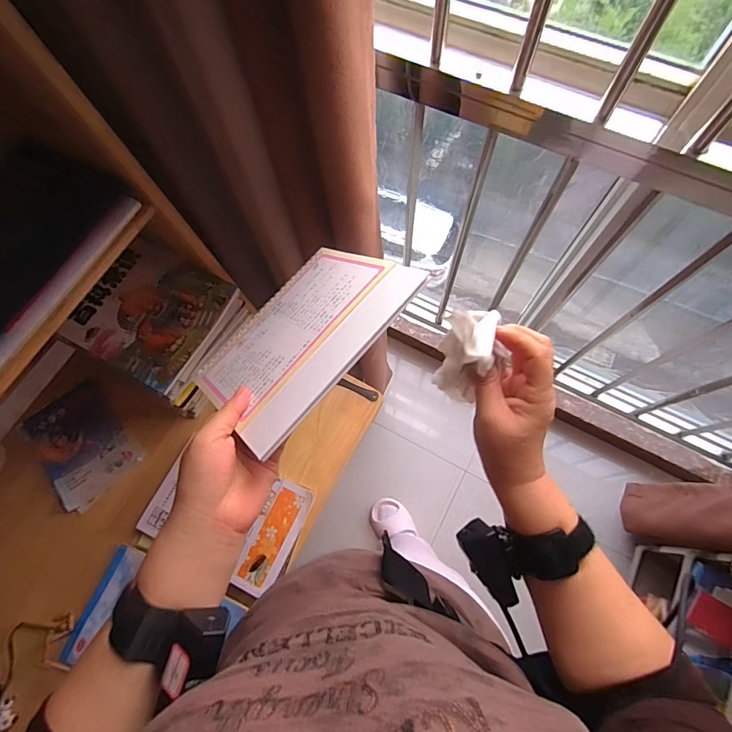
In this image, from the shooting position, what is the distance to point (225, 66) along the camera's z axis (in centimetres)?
41.6

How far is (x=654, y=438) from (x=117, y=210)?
1525 millimetres

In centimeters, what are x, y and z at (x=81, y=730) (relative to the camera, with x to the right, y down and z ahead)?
(-18.7, 24.0, 27.5)

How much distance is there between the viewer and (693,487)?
103.7 centimetres

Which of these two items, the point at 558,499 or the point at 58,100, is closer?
the point at 558,499

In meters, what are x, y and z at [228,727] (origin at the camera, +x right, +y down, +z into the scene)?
(-0.070, 0.184, 0.212)

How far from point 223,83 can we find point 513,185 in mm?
644

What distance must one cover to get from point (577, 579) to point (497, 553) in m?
0.06

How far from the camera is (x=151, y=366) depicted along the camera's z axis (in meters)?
0.67

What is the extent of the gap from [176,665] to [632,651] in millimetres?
318

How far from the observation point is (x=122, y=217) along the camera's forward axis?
546 millimetres

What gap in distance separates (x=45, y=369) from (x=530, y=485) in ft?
2.90

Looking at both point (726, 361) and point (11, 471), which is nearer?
point (11, 471)

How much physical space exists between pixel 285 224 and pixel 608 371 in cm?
110.4

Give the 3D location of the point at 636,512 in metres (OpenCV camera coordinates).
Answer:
(0.807, 0.436, 1.245)

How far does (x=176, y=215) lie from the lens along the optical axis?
604 mm

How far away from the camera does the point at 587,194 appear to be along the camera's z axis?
131.4 centimetres

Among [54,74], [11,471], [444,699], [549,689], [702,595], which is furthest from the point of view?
[702,595]

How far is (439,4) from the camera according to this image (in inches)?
21.20

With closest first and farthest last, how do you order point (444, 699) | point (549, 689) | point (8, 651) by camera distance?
1. point (444, 699)
2. point (549, 689)
3. point (8, 651)

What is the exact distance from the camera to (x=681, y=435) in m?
1.19

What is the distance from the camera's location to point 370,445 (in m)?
1.39

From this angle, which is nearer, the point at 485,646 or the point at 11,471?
the point at 485,646
